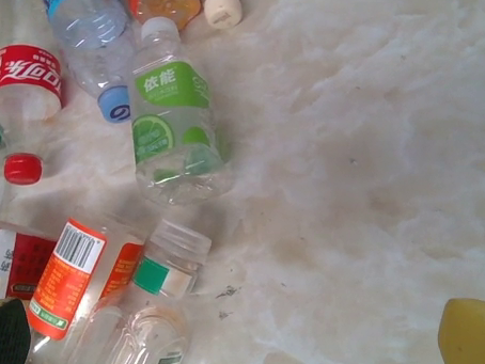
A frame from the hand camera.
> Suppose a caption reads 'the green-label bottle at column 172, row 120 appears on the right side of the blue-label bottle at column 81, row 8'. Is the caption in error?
no
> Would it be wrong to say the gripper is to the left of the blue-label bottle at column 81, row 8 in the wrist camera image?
yes
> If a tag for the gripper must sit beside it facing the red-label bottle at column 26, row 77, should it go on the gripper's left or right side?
left
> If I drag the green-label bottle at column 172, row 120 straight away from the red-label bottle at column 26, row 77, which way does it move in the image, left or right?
right
